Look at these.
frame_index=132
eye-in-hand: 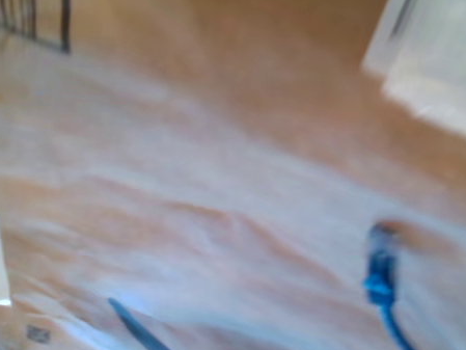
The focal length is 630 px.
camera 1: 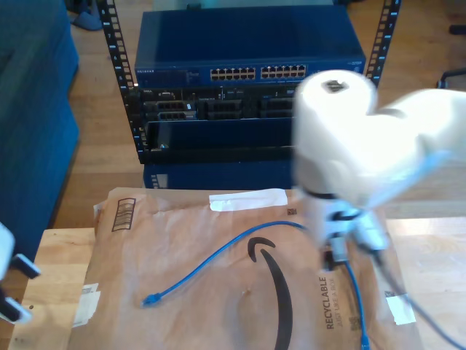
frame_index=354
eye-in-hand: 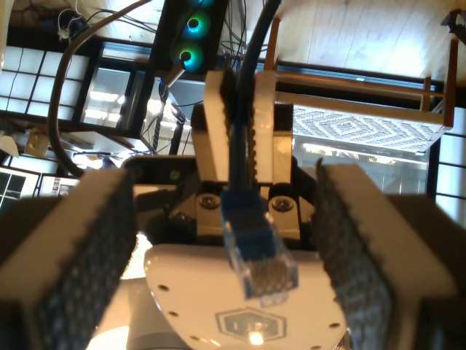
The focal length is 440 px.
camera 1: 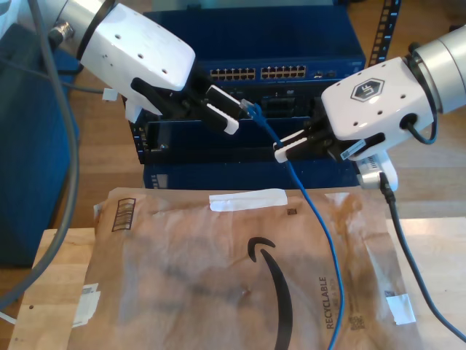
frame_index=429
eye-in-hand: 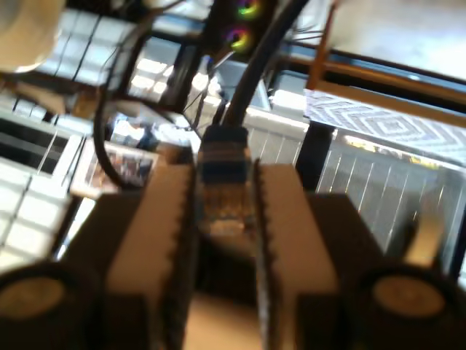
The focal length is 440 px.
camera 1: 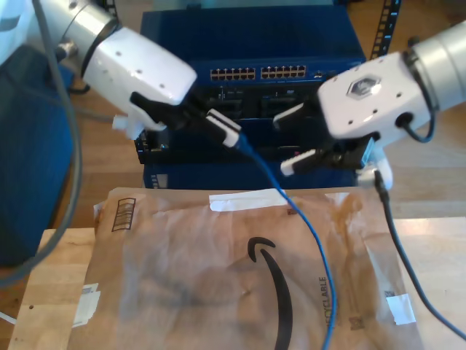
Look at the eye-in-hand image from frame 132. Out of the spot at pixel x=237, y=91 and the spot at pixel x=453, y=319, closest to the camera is the spot at pixel x=237, y=91.
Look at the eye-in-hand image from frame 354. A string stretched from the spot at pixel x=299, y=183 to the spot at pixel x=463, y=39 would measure 190.7 cm.
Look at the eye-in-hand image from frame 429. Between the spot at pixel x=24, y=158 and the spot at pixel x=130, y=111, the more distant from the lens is the spot at pixel x=24, y=158.
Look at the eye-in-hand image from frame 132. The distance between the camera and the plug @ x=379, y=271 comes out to 30.5 cm.
